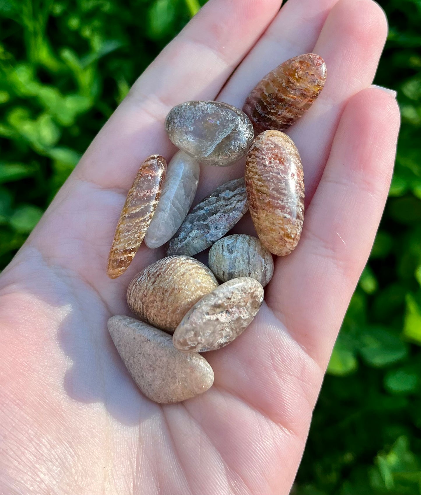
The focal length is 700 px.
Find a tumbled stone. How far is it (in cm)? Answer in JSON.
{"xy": [276, 191], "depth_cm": 17.0}
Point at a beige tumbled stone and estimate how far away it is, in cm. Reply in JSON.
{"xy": [159, 362], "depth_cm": 16.3}
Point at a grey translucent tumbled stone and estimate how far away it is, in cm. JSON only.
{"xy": [173, 199], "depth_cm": 18.2}
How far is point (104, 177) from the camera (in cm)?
18.4
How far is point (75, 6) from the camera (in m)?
0.22
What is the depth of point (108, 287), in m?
0.18
